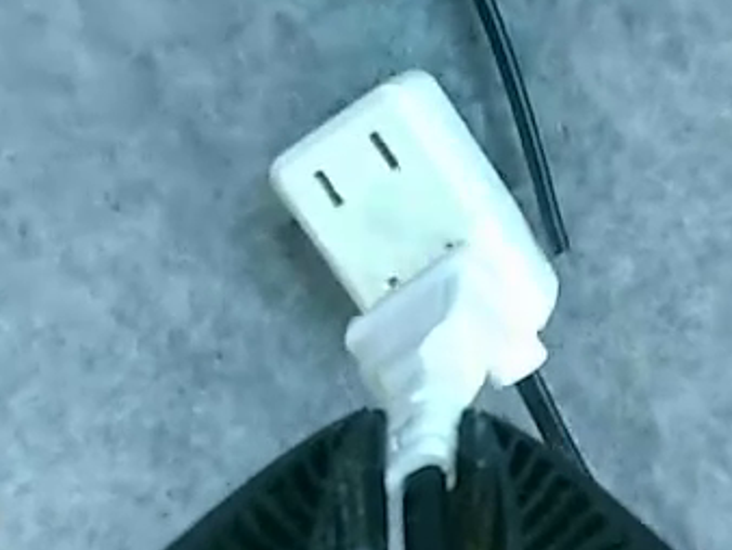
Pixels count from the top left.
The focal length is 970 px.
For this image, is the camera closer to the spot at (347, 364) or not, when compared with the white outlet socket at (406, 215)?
No

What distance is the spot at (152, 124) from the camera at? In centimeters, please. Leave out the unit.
18.4

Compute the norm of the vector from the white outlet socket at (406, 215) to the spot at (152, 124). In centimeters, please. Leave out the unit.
5.3

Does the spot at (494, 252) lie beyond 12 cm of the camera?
Yes

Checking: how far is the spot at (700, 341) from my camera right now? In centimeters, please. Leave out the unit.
18.2

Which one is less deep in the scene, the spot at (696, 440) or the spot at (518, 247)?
spot at (518, 247)

